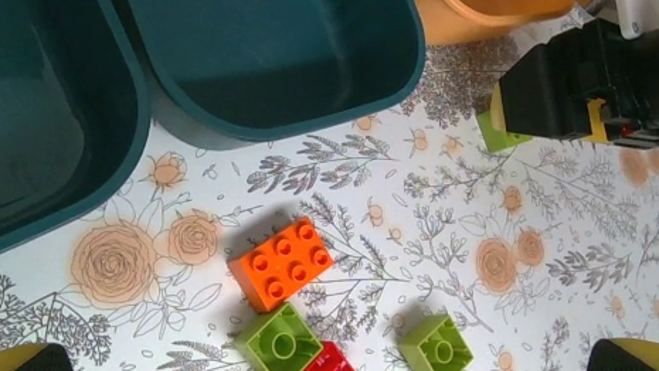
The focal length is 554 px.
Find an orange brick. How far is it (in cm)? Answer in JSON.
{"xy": [280, 262], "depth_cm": 29.3}
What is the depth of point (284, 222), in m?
0.322
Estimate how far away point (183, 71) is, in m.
0.310
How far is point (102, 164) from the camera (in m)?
0.256
